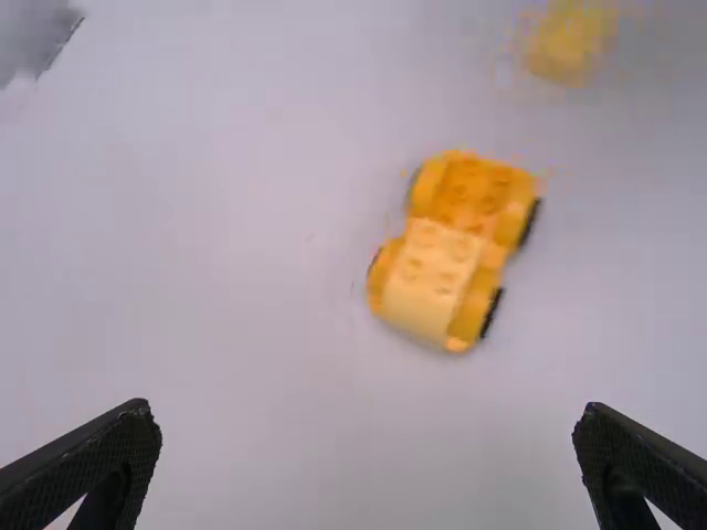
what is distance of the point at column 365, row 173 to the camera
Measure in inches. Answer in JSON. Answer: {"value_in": 9.9}
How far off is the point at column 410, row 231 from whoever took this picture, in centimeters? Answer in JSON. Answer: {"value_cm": 19.3}
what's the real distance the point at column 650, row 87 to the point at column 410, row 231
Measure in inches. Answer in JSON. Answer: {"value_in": 6.2}
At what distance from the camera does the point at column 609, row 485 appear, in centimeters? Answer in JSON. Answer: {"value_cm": 8.3}
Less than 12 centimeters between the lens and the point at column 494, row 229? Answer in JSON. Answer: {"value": false}
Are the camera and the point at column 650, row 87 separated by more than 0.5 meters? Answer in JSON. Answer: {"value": false}
